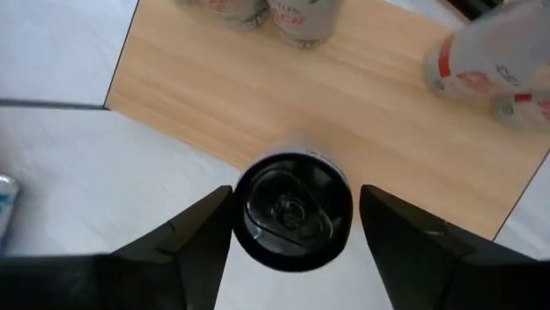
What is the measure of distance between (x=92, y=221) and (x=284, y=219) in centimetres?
34.1

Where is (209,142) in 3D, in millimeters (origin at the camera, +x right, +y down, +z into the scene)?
(-66, -12, 286)

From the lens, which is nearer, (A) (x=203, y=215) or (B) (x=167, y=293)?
(B) (x=167, y=293)

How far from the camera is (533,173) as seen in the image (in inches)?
10.11

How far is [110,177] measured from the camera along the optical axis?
35.2cm

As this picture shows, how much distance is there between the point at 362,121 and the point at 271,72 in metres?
0.096

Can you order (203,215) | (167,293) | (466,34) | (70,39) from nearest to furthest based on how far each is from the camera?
(167,293)
(203,215)
(466,34)
(70,39)

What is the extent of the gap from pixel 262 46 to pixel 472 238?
0.242 m

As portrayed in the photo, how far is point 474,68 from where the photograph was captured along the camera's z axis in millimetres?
182

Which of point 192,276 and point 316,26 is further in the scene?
point 316,26

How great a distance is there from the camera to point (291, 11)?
17.6 cm

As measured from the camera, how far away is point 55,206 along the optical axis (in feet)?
1.201

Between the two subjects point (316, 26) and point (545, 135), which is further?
point (545, 135)

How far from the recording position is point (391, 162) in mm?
269

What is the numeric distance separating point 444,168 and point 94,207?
1.318 ft

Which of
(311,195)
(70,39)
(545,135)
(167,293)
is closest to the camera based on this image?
(167,293)

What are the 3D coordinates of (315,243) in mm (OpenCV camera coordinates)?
(18, 38, 125)

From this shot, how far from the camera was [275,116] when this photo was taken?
0.902 feet

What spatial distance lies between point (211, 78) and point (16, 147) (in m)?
0.292

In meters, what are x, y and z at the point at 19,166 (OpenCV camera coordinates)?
(-0.332, 0.015, 0.364)

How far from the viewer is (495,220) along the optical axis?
0.267m

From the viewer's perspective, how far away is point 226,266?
35.0 cm
